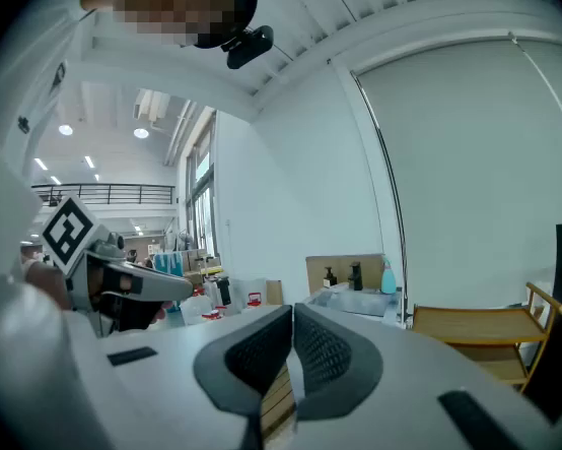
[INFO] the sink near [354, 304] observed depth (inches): 30.1
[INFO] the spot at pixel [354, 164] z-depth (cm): 93.9
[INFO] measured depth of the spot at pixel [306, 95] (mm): 1212
